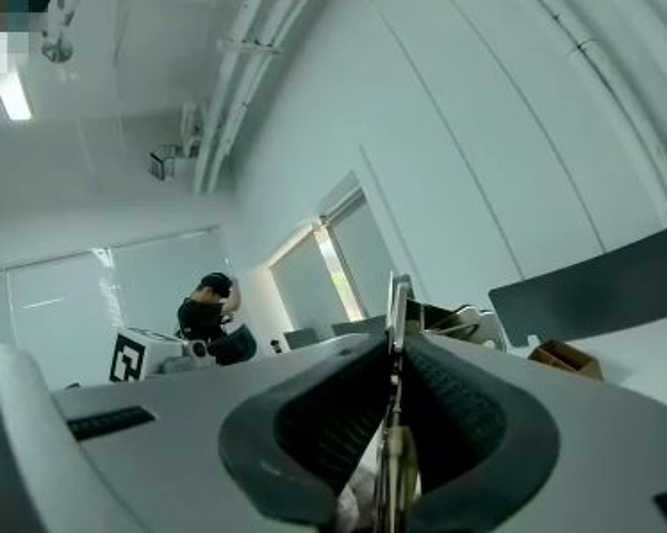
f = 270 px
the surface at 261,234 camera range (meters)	2.79
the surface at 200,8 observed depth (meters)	1.48
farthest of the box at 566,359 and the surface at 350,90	surface at 350,90
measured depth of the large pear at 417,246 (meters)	large pear not found
